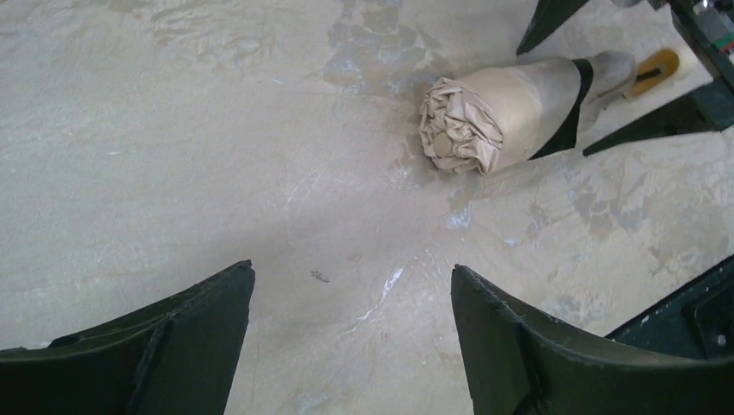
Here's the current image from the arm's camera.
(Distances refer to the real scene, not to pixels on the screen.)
The estimated distance from point (292, 352) to point (381, 137) is 154 mm.
The picture puts point (534, 147) at a depth of 260 mm.
Seen from the camera, of point (529, 360) and point (686, 41) the further one is point (686, 41).
In camera coordinates, point (423, 58) has a depth of 278 mm.
The picture puts point (292, 352) at a depth of 231 mm.
Along the camera's viewing axis, point (322, 97) is 250 mm out.
